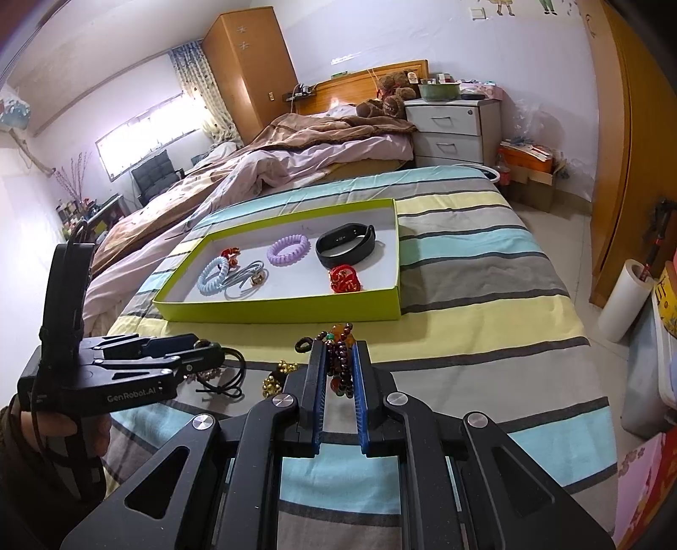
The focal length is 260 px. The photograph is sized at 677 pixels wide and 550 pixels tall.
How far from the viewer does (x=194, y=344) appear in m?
0.22

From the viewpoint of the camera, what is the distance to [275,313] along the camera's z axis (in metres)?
0.21

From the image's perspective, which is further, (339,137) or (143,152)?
(143,152)

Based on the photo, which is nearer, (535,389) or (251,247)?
(535,389)

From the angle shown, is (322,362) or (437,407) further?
(437,407)

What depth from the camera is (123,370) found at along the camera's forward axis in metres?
0.12

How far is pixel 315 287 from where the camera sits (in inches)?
9.83

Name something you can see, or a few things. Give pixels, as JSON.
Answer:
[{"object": "dark beaded bracelet", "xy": [340, 363]}]

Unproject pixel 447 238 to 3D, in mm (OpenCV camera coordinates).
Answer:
(116, -48, 254)

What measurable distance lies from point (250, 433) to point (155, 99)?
3.38m

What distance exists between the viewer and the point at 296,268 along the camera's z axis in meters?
0.28

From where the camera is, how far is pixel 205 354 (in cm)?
18.5

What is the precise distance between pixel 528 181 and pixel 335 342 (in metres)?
1.45

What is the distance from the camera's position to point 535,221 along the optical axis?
1010 mm

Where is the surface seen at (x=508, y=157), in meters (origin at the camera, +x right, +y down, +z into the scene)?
(0.885, -0.654, 1.008)

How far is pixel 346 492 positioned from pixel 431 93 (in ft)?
4.50

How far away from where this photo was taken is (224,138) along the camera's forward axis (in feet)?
7.85

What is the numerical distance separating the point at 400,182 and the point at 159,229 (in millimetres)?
844
